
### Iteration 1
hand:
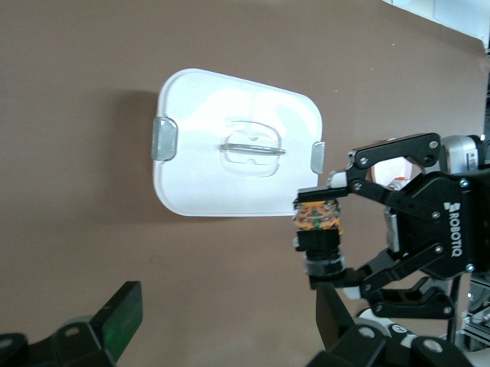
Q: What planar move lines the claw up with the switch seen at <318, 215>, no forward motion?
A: The lateral and vertical move bringing the gripper in line with the switch seen at <318, 215> is 6 centimeters to the right and 4 centimeters up.

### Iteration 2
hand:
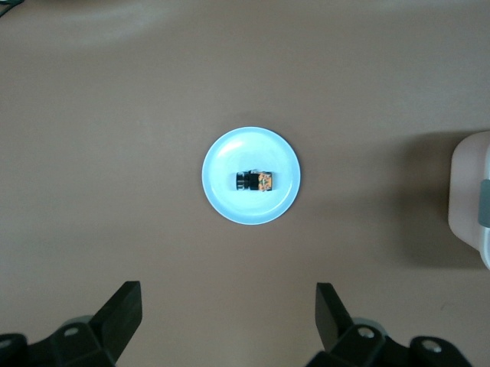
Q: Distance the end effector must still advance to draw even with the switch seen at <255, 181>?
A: In the pointing direction, the distance still to close between the jaws and the switch seen at <255, 181> is 39 centimeters.
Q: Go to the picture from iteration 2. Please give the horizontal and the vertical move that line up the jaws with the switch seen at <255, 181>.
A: In the wrist camera view, aligning the jaws with the switch seen at <255, 181> takes a move of 2 centimeters to the right and 4 centimeters up.
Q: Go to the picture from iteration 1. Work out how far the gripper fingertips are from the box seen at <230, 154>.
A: The box seen at <230, 154> is located 37 centimeters from the end effector's fingertips.
